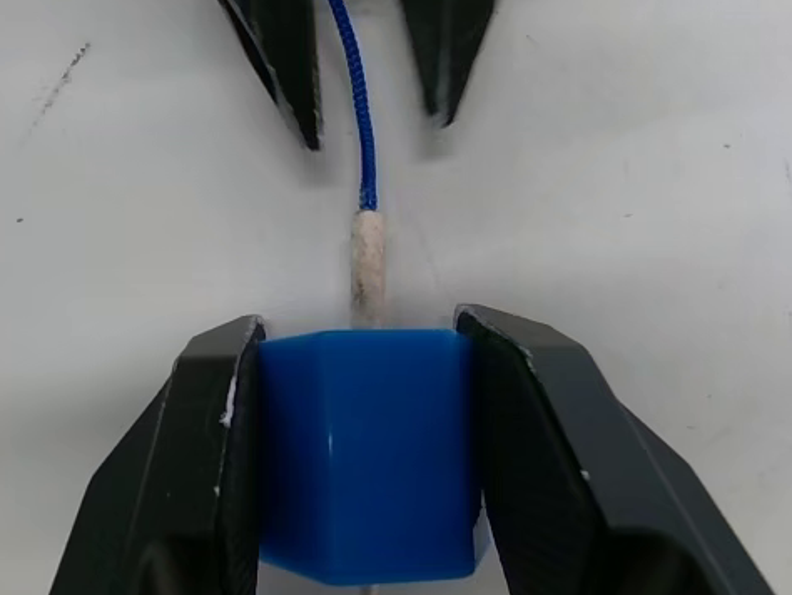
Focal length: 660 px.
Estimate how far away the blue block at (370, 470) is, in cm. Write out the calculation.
Real size ≈ 2.9 cm
Opposite edges: (369, 329), (371, 583)
Size in pixels = √((371 - 369)² + (583 - 329)²) = 254 px
Depth = focal length × real size / size in pixels = 660 × 2.9 / 254 = 7.5 cm
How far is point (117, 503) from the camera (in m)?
0.063
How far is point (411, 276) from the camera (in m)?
0.106
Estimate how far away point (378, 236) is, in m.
0.106
